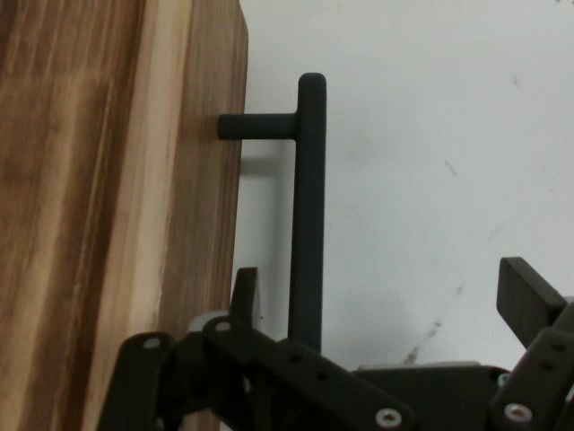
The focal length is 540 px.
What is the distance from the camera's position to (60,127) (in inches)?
8.04

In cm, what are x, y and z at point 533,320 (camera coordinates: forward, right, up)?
(15.6, 7.0, -3.0)

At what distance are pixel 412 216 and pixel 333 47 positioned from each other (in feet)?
0.40

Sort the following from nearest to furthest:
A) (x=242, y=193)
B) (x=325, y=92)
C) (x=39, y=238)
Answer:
(x=39, y=238)
(x=325, y=92)
(x=242, y=193)

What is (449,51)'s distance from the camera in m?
0.33

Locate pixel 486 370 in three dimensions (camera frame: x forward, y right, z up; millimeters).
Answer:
(115, 42, -33)

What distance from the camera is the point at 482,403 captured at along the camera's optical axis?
0.10 meters

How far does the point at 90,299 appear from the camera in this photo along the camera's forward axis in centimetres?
18.6

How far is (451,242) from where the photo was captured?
291 mm

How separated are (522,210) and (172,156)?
0.626 ft

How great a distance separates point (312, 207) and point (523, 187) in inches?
4.99

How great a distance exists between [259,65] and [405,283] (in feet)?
0.54

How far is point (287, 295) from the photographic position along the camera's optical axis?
11.48 inches

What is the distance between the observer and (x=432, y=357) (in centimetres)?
27.2

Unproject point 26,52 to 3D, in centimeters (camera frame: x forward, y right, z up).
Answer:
(21.6, -10.3, 6.4)

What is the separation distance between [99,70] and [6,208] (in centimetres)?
6.2

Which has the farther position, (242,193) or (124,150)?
(242,193)

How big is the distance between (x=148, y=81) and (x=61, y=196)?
0.186 feet

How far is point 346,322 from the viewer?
28.3 cm

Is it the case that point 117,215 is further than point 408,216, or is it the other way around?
point 408,216

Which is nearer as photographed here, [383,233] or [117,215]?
[117,215]

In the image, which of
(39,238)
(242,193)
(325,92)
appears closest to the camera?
(39,238)

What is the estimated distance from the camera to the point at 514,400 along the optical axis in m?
0.10
